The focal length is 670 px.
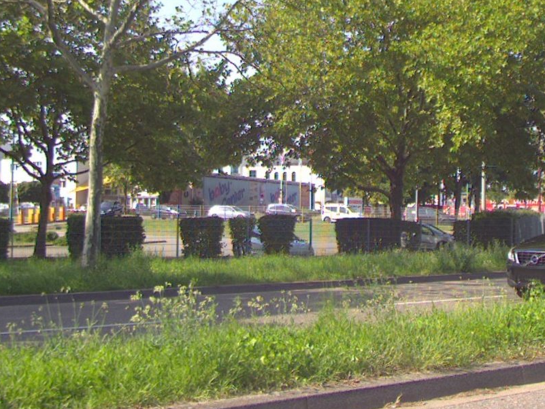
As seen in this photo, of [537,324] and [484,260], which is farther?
[484,260]

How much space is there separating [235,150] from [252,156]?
5.70 feet

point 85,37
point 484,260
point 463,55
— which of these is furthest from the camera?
point 85,37

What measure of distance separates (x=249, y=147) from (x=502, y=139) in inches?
451

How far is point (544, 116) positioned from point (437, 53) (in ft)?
34.4

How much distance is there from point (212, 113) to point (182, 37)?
1422 centimetres

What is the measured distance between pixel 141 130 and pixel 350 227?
848 cm

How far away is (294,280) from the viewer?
13525 mm

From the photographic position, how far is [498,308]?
636cm

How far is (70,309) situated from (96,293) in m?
1.78

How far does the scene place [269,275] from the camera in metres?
13.6

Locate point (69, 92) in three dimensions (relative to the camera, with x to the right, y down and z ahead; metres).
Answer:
(-5.98, -3.17, 19.87)

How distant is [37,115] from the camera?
77.5ft

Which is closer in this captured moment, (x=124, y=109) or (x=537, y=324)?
(x=537, y=324)

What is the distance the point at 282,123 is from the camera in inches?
927

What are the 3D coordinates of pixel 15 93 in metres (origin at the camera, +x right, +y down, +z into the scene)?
(-7.46, -3.11, 19.69)

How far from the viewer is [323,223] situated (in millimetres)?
49371

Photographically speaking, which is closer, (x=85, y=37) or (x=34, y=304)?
(x=34, y=304)

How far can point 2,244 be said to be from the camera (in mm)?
19835

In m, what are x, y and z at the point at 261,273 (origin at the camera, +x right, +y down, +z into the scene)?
(-0.21, 1.33, 13.58)

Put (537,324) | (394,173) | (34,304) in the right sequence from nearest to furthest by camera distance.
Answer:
1. (537,324)
2. (34,304)
3. (394,173)

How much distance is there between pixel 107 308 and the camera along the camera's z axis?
977cm

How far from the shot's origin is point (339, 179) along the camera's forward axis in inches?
957
